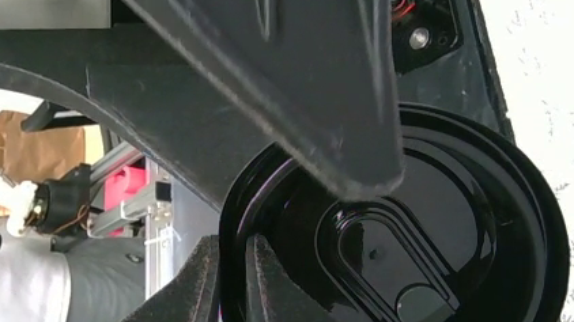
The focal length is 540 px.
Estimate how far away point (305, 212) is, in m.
0.150
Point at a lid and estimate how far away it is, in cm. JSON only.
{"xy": [459, 257], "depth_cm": 14.6}
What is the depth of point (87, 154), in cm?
191.6
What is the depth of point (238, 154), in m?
0.168
